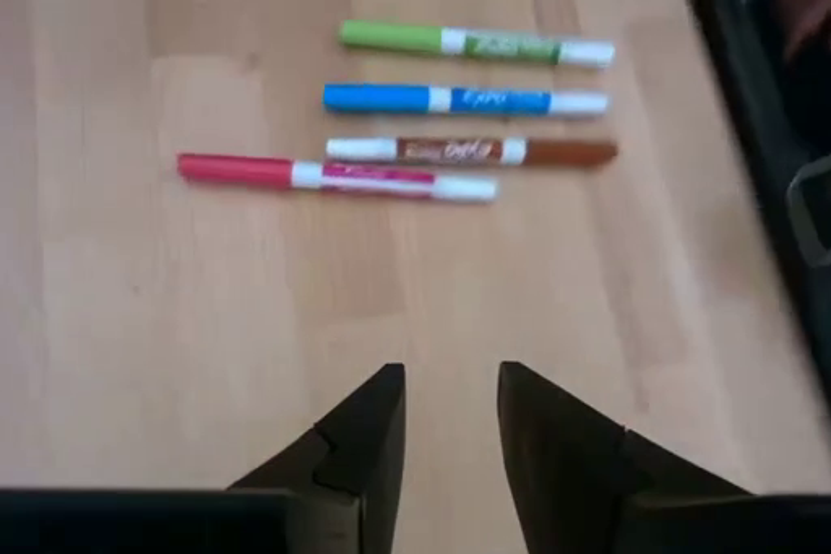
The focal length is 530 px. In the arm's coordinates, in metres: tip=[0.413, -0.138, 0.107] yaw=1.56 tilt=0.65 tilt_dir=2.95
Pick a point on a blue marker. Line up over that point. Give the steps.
Blue marker: pixel (349, 96)
Going straight down, the gripper lands at: (396, 420)
Error right in the image ≈ -0.024 m
Error up in the image ≈ 0.139 m
Image right, in the arm's axes = (cos(yaw), sin(yaw)) = (cos(1.56), sin(1.56)) = (0.011, 1.000)
Image up, in the arm's axes = (-sin(yaw), cos(yaw)) = (-1.000, 0.011)
Move = error right × image right + error up × image up = -0.024 × (0.011, 1.000) + 0.139 × (-1.000, 0.011) = (-0.139, -0.022) m
Goal = tip + move = (0.413, -0.138) + (-0.139, -0.022) = (0.274, -0.160) m
Length of the move = √((-0.139)² + (-0.022)²) = 0.141 m
Lined up before the move (within 0.02 m)? 0.141 ≥ 0.02, so no
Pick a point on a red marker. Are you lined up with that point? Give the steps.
Red marker: pixel (278, 173)
Going straight down, the gripper lands at: (396, 420)
Error right in the image ≈ -0.054 m
Error up in the image ≈ 0.101 m
Image right, in the arm's axes = (cos(yaw), sin(yaw)) = (cos(1.56), sin(1.56)) = (0.011, 1.000)
Image up, in the arm's axes = (-sin(yaw), cos(yaw)) = (-1.000, 0.011)
Move = error right × image right + error up × image up = -0.054 × (0.011, 1.000) + 0.101 × (-1.000, 0.011) = (-0.102, -0.053) m
Goal = tip + move = (0.413, -0.138) + (-0.102, -0.053) = (0.311, -0.191) m
Length of the move = √((-0.102)² + (-0.053)²) = 0.115 m
Lined up (within 0.02 m)? 0.115 ≥ 0.02, so no
